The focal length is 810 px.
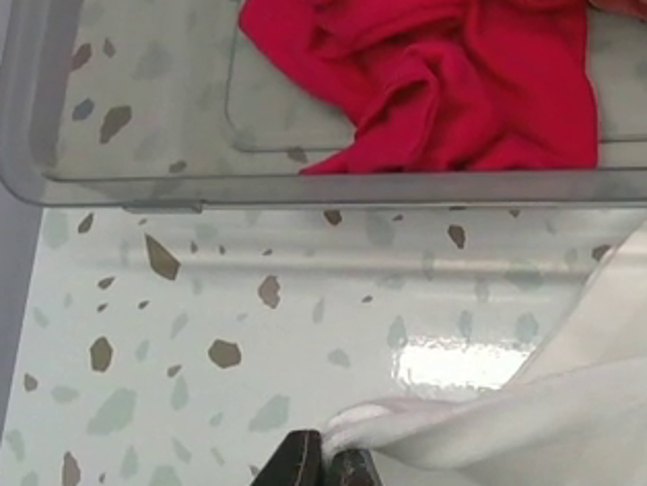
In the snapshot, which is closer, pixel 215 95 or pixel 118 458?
pixel 118 458

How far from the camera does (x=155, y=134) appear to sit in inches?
18.11

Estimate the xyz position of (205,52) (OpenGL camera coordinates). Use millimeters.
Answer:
(-65, 105, -461)

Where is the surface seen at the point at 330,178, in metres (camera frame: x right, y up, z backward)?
(0.003, 0.024, -0.310)

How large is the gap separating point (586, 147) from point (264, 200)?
0.466ft

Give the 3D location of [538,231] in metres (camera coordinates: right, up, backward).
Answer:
(0.098, 0.005, -0.362)

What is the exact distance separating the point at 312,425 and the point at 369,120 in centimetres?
14.5

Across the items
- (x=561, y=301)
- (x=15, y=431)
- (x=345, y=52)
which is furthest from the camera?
(x=15, y=431)

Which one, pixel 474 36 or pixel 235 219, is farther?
pixel 235 219

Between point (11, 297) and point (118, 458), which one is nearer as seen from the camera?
point (118, 458)

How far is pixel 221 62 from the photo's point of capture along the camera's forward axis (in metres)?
0.455

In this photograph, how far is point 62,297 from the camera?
457 millimetres

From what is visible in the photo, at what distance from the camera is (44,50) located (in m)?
0.401

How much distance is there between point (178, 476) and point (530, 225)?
0.212m

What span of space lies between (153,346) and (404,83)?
0.654ft

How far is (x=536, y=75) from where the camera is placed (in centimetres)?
35.5

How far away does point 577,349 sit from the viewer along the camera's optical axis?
315 millimetres

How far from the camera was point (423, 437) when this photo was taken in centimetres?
15.1

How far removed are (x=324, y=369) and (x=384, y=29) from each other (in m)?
0.158

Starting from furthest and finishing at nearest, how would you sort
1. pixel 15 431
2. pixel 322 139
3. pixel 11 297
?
pixel 11 297, pixel 15 431, pixel 322 139

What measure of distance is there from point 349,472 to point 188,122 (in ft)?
1.180

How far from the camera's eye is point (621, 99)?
1.187ft

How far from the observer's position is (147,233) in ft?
1.463
